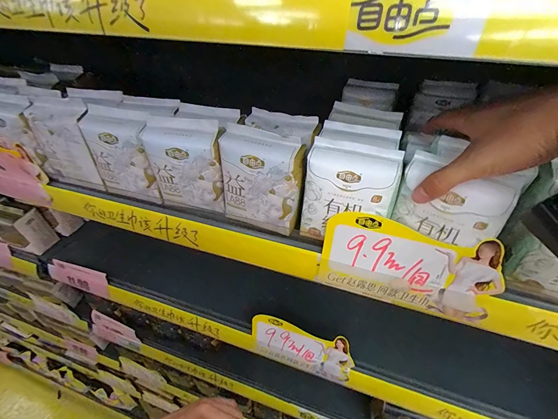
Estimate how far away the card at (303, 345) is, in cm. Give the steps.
Opposite edges: (251, 330), (354, 364)
Physical span ≈ 18.2 cm
Apparent span = √((354 − 251)² + (364 − 330)²) = 108 px
Focal length ≈ 280 px
Depth = focal length × physical span ÷ apparent span = 280 × 18.2 ÷ 108 = 47.2 cm
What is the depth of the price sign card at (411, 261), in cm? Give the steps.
Opposite edges: (322, 250), (504, 285)
Physical span ≈ 19.7 cm
Apparent span = √((504 − 322)² + (285 − 250)²) = 185 px
Depth = focal length × physical span ÷ apparent span = 280 × 19.7 ÷ 185 = 29.8 cm
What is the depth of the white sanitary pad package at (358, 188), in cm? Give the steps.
Opposite edges: (321, 136), (321, 240)
Physical span ≈ 11.3 cm
Apparent span = 240 − 136 = 104 px
Depth = focal length × physical span ÷ apparent span = 280 × 11.3 ÷ 104 = 30.4 cm
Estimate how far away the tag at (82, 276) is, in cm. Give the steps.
Opposite edges: (47, 266), (108, 286)
Physical span ≈ 13.6 cm
Apparent span = √((108 − 47)² + (286 − 266)²) = 64 px
Depth = focal length × physical span ÷ apparent span = 280 × 13.6 ÷ 64 = 59.5 cm
